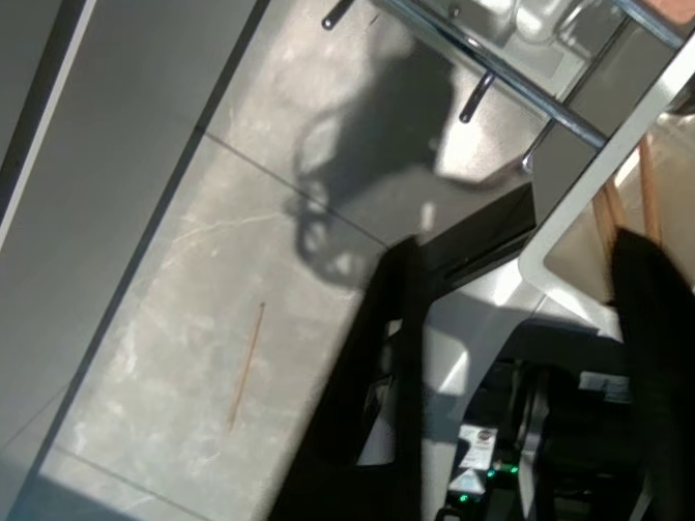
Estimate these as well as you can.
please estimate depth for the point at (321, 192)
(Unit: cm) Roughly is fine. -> 93 centimetres.
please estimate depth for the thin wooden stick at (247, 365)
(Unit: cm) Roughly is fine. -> 107 centimetres.
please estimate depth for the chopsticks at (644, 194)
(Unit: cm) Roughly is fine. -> 30 centimetres.
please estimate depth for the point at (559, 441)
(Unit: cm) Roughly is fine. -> 76 centimetres.
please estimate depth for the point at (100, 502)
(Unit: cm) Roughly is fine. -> 124 centimetres.
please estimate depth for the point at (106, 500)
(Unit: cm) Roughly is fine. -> 124 centimetres.
